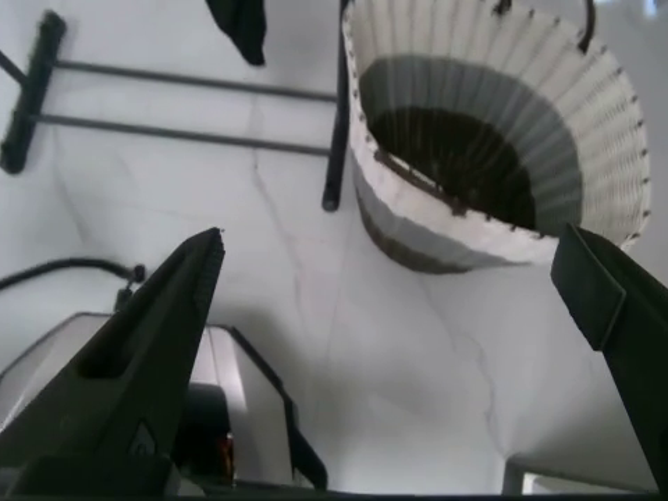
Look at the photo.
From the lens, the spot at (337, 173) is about 103.6 cm away.
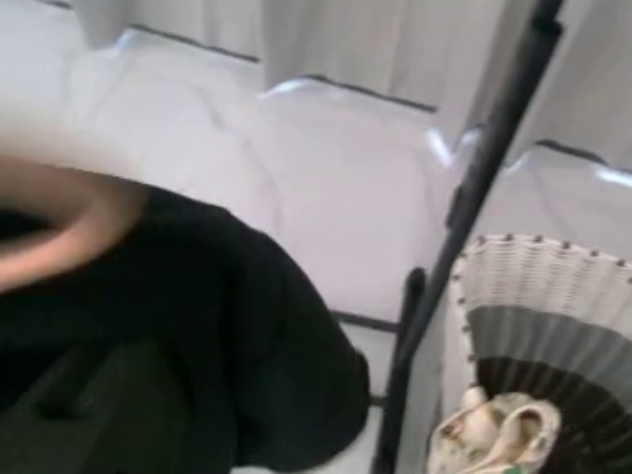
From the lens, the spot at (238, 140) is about 131.8 cm away.
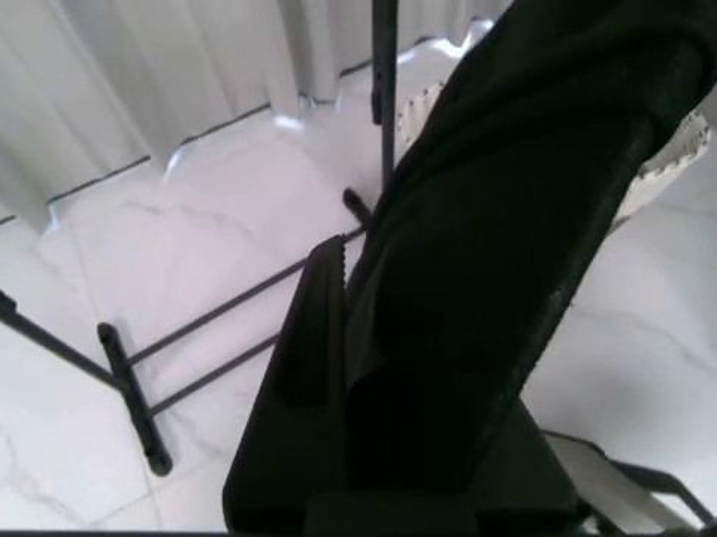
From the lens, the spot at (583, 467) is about 77.7 cm away.
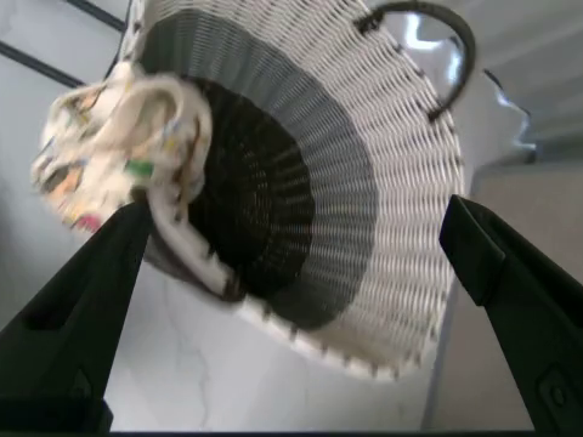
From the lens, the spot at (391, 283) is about 53.3 cm away.
